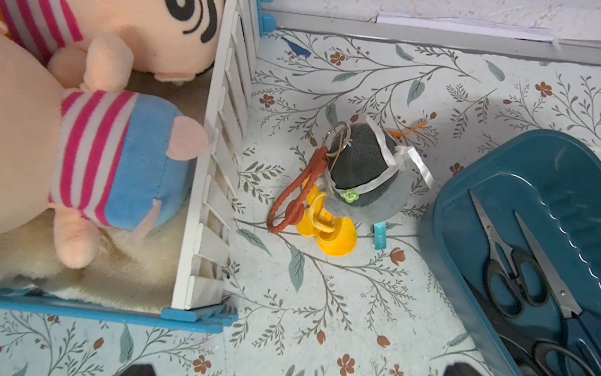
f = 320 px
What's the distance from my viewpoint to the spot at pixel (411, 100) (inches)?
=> 13 in
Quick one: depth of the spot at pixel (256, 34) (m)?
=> 0.34 m
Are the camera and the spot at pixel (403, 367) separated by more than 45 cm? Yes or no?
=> no
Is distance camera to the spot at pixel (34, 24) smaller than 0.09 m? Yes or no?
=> no
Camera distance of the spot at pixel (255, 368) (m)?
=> 0.27 m
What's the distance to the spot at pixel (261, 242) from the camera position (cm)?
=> 30 cm
